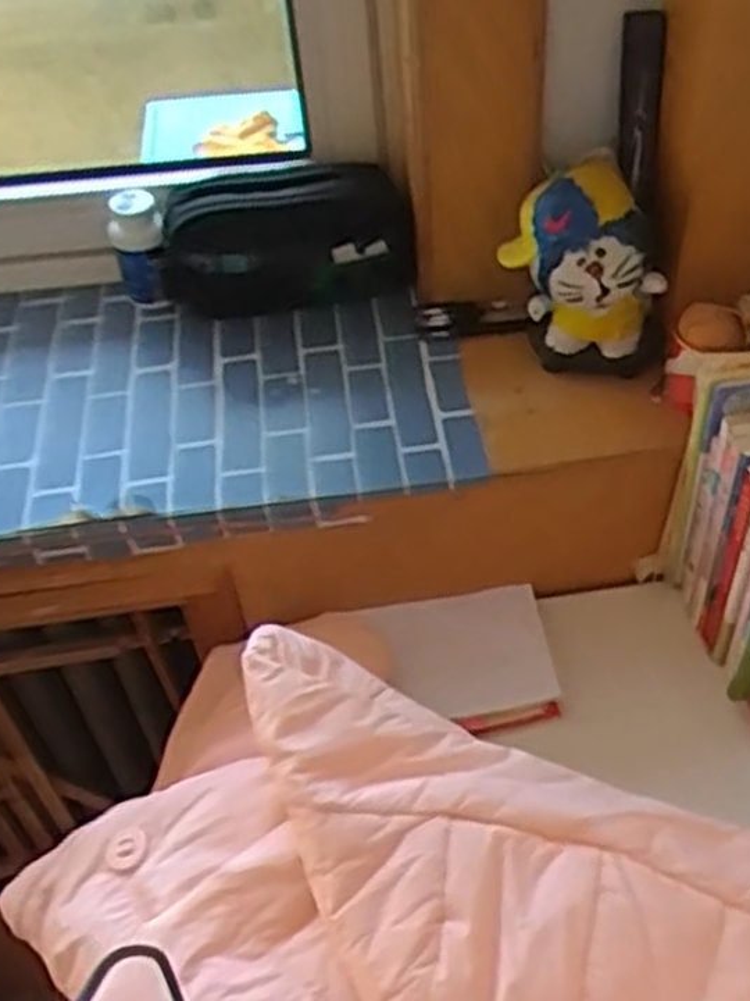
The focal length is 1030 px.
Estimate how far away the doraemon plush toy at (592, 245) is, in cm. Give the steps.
Endpoints: (541, 182), (633, 354)
Real size ≈ 17.4 cm
Size in the image = √((633 - 541)² + (354 - 182)²) = 195 px
Distance from the camera = focal length · real size / size in the image = 1030 · 17.4 / 195 = 91.9 cm
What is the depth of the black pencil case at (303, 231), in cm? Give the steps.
Endpoints: (159, 257), (412, 221)
Real size ≈ 23.9 cm
Size in the image = √((412 - 159)² + (257 - 221)²) = 256 px
Distance from the camera = focal length · real size / size in the image = 1030 · 23.9 / 256 = 96.2 cm
